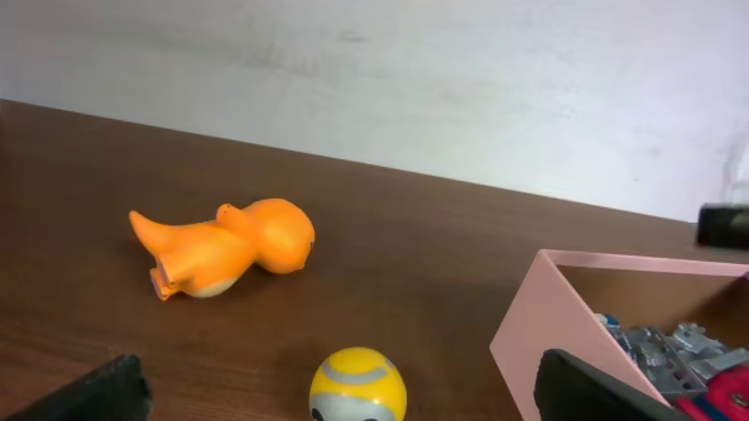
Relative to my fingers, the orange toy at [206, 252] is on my left.
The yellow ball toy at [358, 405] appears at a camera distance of 0.225 m.
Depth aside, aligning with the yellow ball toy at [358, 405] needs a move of 0.007 m to the right and 0.114 m down.
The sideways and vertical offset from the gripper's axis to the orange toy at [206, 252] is 0.104 m to the left and 0.078 m down.
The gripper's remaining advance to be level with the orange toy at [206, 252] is 0.196 m.
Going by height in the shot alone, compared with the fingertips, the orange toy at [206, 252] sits higher.
